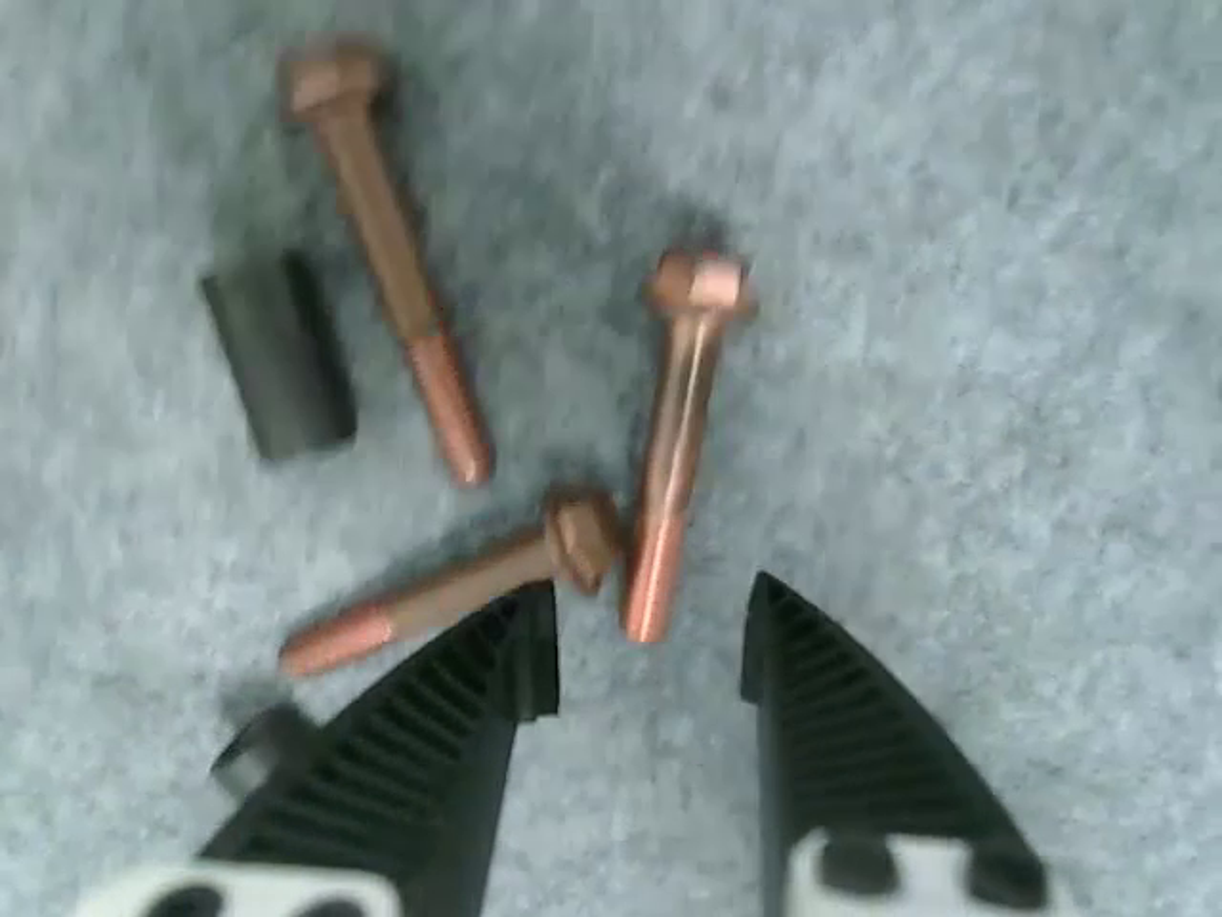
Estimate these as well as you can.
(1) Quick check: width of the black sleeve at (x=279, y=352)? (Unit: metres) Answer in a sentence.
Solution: The black sleeve at (x=279, y=352) measures 0.019m across.
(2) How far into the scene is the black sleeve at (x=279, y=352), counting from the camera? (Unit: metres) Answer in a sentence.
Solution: From the viewpoint of this photo, the black sleeve at (x=279, y=352) is 0.144m away.
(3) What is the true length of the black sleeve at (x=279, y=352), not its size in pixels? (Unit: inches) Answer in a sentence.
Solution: Judging from the image, the black sleeve at (x=279, y=352) is about 1.3in long.
